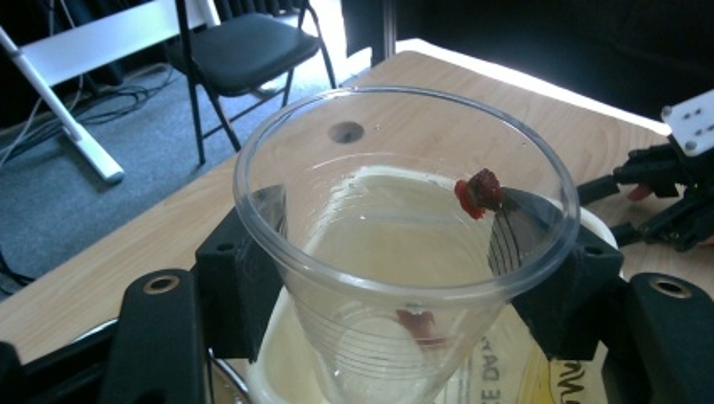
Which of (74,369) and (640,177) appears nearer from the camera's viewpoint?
(74,369)

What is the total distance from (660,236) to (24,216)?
179.3 cm

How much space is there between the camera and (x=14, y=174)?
4.877ft

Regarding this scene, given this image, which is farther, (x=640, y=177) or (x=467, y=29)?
(x=467, y=29)

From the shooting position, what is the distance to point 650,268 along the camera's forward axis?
337mm

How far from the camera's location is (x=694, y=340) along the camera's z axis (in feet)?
0.183

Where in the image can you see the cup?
[404, 244]

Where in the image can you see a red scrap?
(479, 192)

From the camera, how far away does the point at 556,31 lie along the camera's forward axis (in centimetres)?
105.1

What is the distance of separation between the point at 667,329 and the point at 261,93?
1.814m

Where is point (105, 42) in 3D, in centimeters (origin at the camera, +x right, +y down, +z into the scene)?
(-104.8, -66.4, 150.7)

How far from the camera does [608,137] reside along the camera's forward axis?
1.516 ft

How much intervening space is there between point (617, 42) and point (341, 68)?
3.486 ft

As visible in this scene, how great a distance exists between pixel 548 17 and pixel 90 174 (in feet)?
5.680

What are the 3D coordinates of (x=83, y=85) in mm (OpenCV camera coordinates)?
(-1314, -564, 1739)

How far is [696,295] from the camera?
2.55 inches

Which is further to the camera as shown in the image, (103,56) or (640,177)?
(103,56)

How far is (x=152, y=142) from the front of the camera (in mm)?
1572

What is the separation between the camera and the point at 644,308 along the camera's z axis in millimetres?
62
